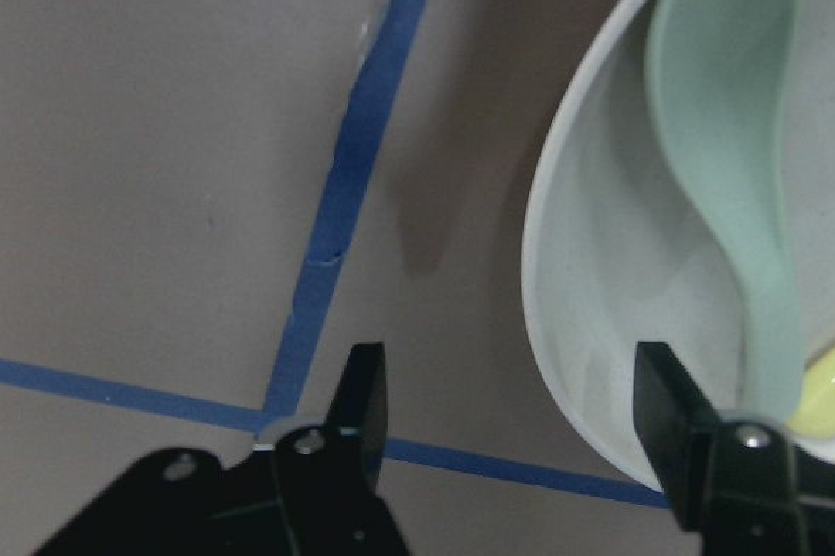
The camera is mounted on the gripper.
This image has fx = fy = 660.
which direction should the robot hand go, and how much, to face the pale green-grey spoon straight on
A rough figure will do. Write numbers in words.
right: two inches / up: three inches

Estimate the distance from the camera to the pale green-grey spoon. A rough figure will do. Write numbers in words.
five inches

